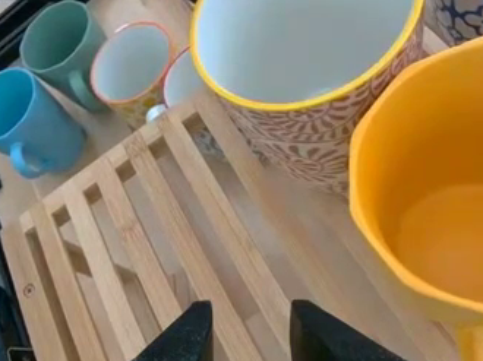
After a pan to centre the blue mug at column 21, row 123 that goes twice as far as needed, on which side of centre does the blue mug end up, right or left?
right
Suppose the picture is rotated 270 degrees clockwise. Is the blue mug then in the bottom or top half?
bottom
